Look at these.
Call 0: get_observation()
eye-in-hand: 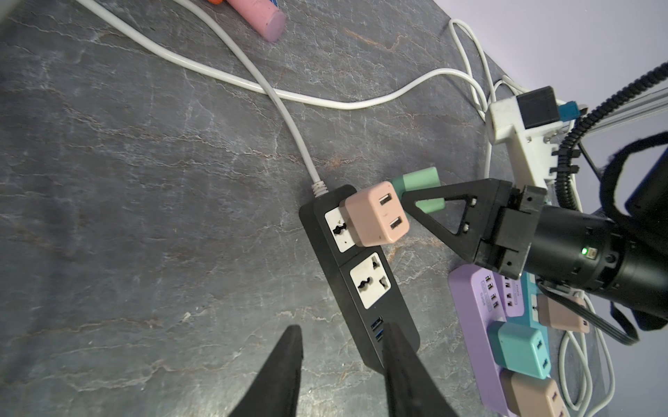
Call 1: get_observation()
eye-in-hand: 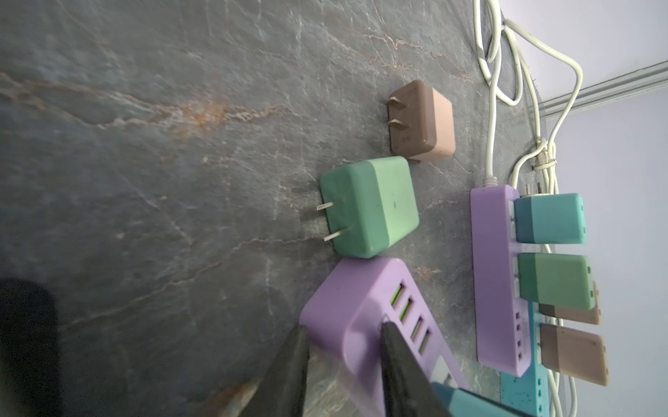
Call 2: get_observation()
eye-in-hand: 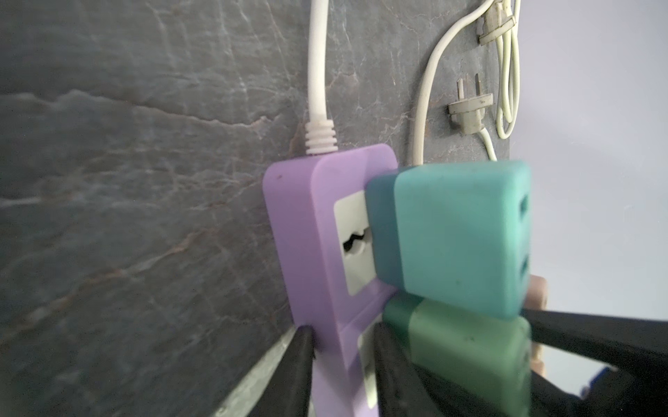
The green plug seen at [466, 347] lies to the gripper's right.
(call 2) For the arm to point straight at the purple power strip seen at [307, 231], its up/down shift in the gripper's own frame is 5 cm up.
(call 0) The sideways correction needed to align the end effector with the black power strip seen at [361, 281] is 2 cm right.
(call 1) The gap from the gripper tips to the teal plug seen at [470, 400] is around 6 cm.
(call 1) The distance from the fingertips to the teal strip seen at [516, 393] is 27 cm.
